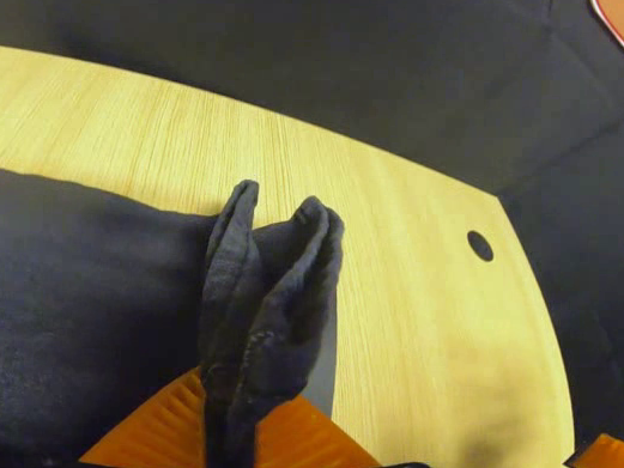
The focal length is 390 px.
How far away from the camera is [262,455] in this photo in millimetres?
90

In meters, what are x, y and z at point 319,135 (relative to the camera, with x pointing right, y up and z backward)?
(0.012, 0.134, -0.451)

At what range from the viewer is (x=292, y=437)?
0.335 feet

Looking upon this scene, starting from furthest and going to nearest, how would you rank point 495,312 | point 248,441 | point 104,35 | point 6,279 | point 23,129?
point 495,312, point 104,35, point 23,129, point 6,279, point 248,441

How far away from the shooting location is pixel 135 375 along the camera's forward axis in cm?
16.8

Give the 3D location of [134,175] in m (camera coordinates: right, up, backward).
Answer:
(-0.144, 0.054, -0.286)

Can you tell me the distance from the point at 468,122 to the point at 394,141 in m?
0.11

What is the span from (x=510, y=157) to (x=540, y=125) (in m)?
0.08

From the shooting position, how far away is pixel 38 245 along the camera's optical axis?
0.601 feet

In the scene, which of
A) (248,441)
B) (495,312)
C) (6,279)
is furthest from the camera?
(495,312)

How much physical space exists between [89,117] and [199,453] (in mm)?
335

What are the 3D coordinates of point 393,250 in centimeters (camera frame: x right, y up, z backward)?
(8.4, -2.0, -38.9)

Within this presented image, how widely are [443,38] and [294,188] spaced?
9.67 inches

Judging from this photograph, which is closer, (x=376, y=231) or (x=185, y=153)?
(x=185, y=153)

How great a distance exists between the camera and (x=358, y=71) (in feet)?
1.26

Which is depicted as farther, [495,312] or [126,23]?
[495,312]

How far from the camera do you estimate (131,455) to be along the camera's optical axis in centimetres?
8.1

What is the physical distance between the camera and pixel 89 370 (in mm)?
158

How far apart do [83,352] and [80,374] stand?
0.01 m

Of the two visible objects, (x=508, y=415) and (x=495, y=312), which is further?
(x=495, y=312)

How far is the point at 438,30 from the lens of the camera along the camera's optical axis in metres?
0.33

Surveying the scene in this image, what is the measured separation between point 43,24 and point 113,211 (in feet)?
0.90

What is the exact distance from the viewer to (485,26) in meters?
0.32
